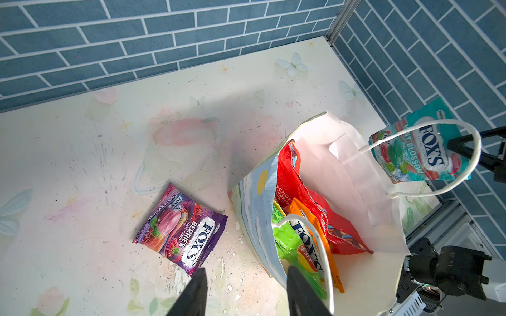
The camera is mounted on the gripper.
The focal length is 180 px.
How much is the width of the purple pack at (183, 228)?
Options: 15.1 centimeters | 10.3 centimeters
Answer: 15.1 centimeters
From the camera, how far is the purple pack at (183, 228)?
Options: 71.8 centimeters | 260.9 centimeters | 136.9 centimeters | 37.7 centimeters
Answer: 37.7 centimeters
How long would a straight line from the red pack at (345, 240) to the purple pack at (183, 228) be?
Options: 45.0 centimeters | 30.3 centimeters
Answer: 30.3 centimeters
